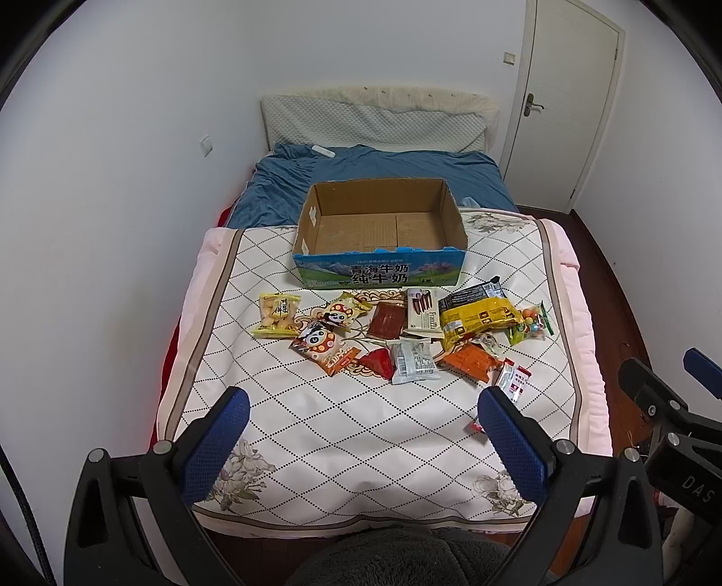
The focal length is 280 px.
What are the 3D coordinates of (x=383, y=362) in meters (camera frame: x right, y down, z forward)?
(0.036, 0.095, 0.457)

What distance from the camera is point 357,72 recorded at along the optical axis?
1.26 meters

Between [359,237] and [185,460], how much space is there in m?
0.65

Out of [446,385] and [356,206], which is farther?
[356,206]

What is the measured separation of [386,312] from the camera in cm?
55.8

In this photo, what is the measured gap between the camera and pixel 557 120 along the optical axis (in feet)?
4.28

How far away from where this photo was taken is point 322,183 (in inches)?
25.38

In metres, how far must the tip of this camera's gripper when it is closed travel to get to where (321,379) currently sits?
0.33

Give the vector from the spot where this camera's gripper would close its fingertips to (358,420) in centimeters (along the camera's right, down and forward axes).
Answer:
(-0.5, 14.4, 27.7)

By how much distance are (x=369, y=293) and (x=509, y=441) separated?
0.52 m

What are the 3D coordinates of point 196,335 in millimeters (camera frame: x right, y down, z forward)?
(-352, 65, 515)

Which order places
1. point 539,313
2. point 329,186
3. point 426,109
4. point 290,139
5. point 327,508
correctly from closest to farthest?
1. point 327,508
2. point 539,313
3. point 329,186
4. point 426,109
5. point 290,139

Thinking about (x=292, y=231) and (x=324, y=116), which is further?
(x=324, y=116)

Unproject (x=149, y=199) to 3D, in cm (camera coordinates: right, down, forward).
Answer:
(-73.1, -36.5, 69.9)

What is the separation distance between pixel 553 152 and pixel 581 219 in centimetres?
71.9

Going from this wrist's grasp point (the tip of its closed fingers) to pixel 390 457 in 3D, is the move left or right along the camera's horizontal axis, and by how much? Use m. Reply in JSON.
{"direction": "right", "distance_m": 0.047}

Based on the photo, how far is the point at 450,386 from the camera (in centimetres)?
43.4

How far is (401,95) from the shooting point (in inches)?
53.09

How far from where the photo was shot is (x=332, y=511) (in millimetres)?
363

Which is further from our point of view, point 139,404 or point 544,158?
point 544,158

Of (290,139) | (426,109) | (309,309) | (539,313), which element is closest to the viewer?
(539,313)

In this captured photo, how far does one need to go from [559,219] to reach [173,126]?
2.76 metres

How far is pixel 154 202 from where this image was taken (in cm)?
72.5

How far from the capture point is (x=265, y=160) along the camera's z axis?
147.9cm

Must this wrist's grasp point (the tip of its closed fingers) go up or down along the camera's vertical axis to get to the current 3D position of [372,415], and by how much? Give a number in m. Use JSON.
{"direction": "down", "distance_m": 0.137}

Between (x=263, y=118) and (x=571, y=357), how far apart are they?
2.03 meters

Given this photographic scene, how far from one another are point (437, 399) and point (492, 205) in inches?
46.92
